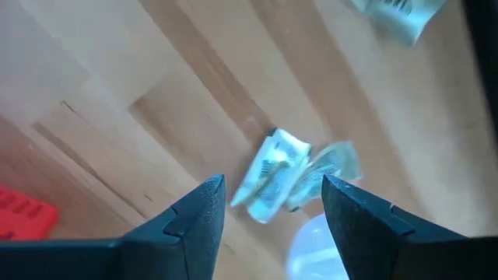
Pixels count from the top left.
How far to the side of the end effector does the red perforated basket at pixel (28, 216) lie? Answer in centimeters. A rough figure will do.

left: 14

Quick check: fingertips to the red perforated basket at pixel (28, 216), along the approach axis, how far? Answer in centimeters. A rough figure will do. Digits only.

2

In the picture from the camera on the wrist, what's the up/down difference between the red perforated basket at pixel (28, 216) and the gripper's direction line? Answer in centimeters. A rough figure will do.

down: 3

